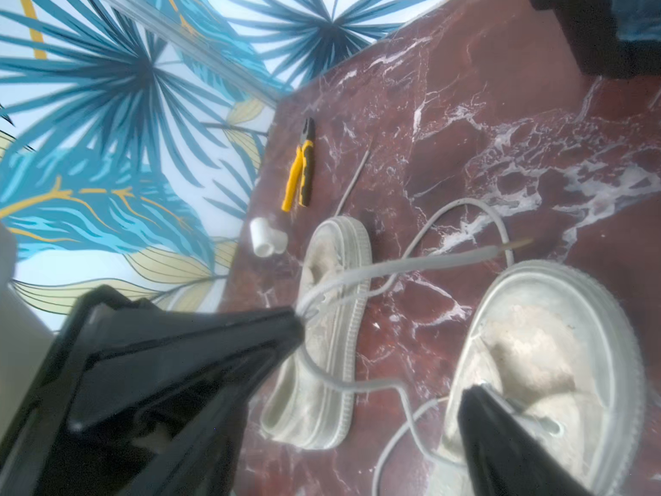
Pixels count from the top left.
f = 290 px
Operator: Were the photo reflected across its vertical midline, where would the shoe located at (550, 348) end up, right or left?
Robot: left
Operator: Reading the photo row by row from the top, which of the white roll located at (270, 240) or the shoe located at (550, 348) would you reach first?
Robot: the white roll
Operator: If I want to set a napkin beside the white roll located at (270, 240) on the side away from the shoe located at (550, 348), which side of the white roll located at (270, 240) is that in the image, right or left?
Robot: left
